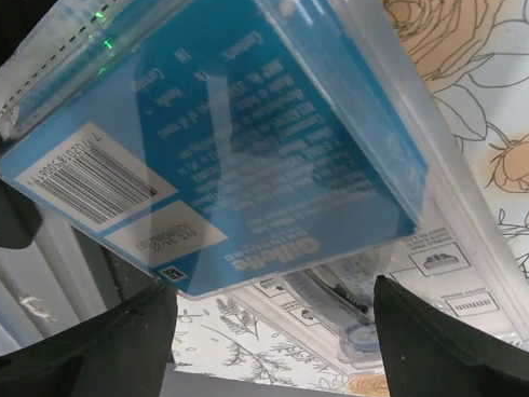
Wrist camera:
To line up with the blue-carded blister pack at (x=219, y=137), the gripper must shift left.
